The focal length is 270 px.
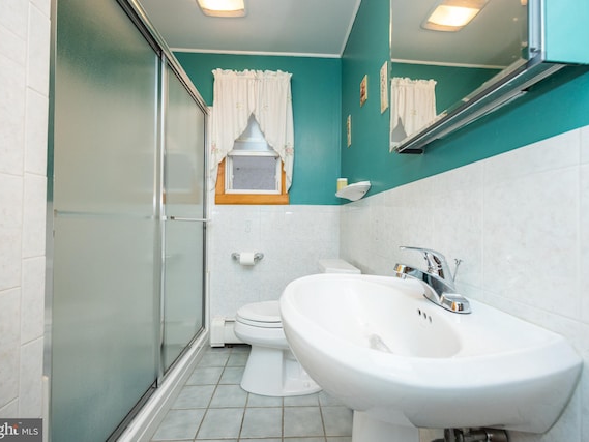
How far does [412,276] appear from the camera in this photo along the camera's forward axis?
0.65m

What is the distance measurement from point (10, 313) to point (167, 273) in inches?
36.5

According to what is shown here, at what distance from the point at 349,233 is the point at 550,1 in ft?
5.09

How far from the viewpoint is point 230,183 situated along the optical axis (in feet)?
7.56

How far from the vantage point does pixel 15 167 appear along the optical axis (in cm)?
62

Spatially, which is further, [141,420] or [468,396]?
[141,420]

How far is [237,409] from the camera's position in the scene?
1415mm

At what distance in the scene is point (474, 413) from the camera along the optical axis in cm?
36

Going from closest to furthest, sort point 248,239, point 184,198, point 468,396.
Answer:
1. point 468,396
2. point 184,198
3. point 248,239

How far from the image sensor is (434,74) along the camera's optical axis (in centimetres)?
78

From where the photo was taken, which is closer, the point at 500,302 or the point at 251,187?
the point at 500,302

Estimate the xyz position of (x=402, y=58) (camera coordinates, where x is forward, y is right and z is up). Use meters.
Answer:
(0.96, 0.38, 0.58)

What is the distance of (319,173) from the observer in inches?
90.6

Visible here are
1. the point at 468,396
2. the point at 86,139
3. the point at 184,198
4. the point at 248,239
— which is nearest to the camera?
the point at 468,396

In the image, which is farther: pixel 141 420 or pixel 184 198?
pixel 184 198

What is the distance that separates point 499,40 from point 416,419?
2.27 ft

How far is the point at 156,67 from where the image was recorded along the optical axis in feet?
4.52

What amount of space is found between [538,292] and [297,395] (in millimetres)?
1386

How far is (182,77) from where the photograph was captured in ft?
5.54

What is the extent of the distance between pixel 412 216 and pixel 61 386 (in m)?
1.21

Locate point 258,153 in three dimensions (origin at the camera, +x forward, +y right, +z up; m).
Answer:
(2.31, -0.30, 0.57)

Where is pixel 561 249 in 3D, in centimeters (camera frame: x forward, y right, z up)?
(46, 46, -5)

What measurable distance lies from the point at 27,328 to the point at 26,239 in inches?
8.1
